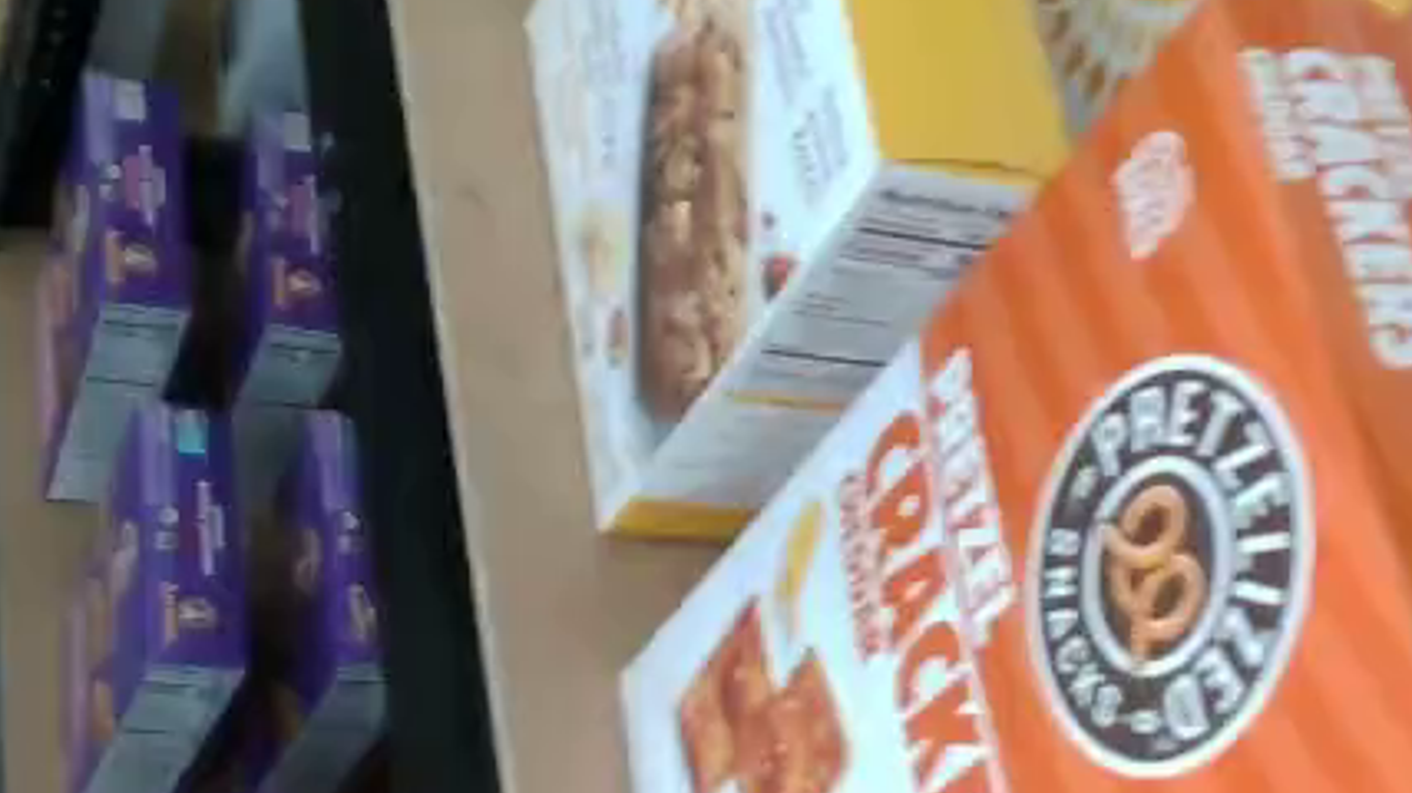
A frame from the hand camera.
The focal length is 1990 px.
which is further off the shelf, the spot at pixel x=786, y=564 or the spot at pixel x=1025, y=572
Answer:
The spot at pixel x=1025, y=572.
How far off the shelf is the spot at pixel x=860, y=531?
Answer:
10.6 cm.
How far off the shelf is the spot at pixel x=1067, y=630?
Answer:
15.3 cm.
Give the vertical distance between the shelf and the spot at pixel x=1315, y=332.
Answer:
20.8 cm.
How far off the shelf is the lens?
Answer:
35.8 cm.
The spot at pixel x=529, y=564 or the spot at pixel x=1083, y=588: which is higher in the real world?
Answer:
The spot at pixel x=1083, y=588.
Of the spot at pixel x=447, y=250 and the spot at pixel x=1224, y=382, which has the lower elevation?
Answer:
The spot at pixel x=447, y=250.
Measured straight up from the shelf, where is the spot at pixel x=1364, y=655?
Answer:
20.2 cm.
